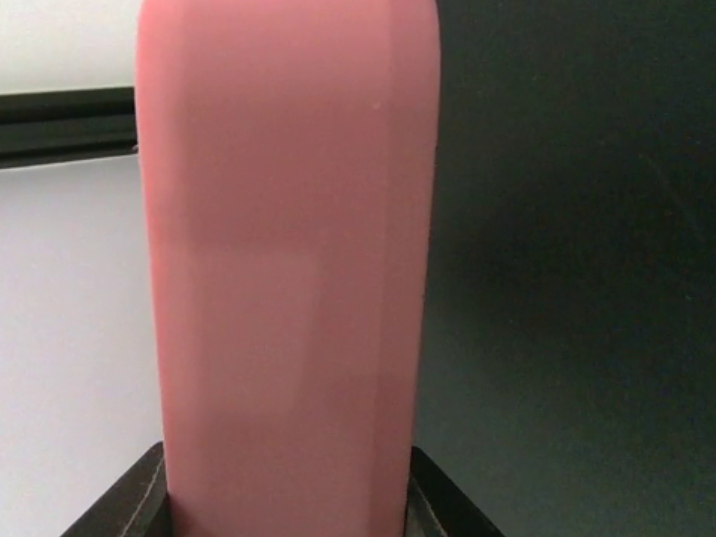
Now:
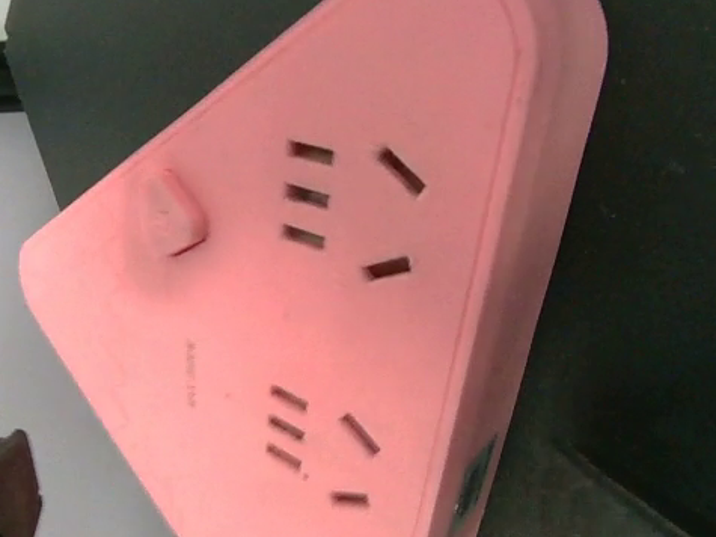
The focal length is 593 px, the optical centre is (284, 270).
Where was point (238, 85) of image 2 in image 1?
moved
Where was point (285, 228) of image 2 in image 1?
moved
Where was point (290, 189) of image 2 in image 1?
moved
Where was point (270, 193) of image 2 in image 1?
moved
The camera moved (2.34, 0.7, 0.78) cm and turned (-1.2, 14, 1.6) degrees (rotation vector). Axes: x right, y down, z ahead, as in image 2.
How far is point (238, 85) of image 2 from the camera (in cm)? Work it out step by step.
In image 1: it moved, so can't triangulate
Depth by eye ~ 8.6 cm
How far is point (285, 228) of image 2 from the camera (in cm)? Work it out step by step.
In image 1: it moved, so can't triangulate
Depth by eye ~ 8.9 cm
